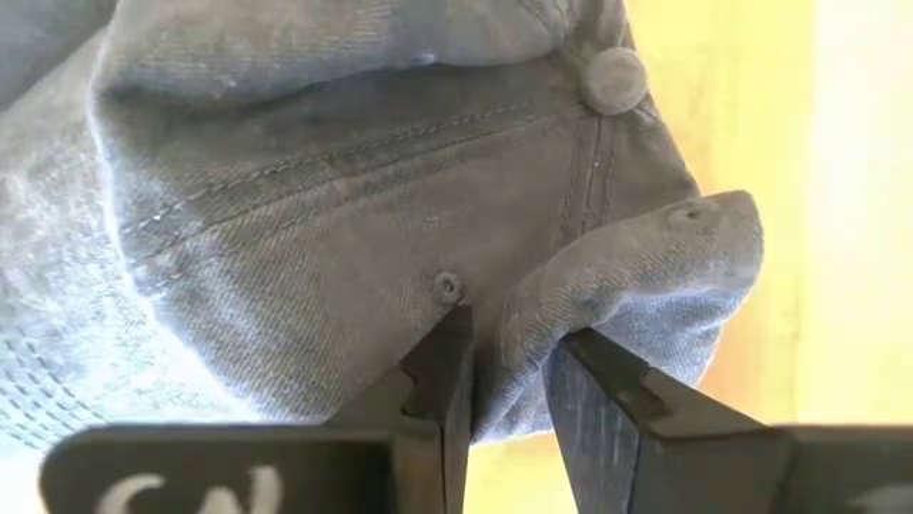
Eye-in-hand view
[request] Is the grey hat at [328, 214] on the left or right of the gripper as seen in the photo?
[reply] left
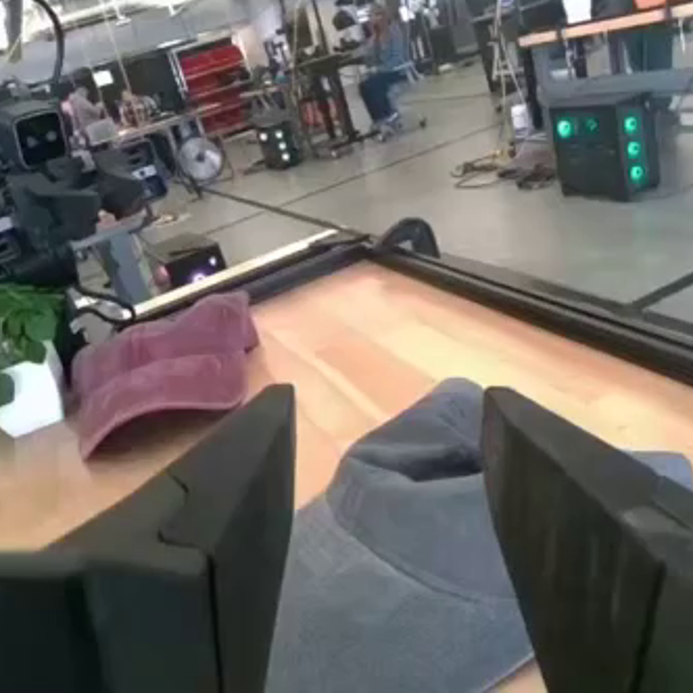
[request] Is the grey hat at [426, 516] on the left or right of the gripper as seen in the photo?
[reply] right
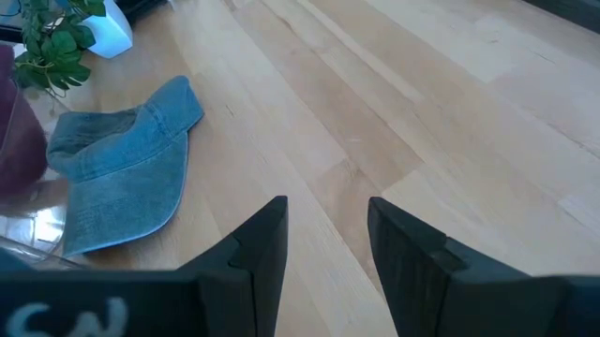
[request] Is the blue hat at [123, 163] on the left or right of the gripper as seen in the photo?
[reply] left
